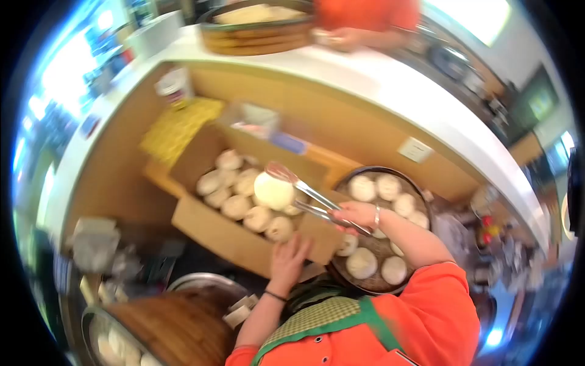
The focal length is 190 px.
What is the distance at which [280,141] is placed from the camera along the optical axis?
644 mm

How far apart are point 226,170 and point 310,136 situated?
32.1 centimetres

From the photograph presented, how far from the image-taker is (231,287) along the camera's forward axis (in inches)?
23.77

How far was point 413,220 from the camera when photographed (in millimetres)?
530

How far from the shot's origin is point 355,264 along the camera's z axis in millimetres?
476

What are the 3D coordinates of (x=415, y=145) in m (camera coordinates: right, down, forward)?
(0.354, -0.131, 0.475)

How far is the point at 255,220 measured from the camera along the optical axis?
1.768ft

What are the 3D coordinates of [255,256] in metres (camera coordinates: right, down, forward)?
(-0.112, 0.176, 0.463)

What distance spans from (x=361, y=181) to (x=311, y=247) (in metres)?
0.27

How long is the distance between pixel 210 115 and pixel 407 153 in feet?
2.25

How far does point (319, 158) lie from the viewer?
2.280 ft

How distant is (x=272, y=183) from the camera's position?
34.7cm

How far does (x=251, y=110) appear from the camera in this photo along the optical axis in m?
0.61

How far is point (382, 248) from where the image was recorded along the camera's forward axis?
0.54m

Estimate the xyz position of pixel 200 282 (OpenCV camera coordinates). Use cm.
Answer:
(-38.4, 36.6, 59.7)

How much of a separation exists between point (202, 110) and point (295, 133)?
0.37 m
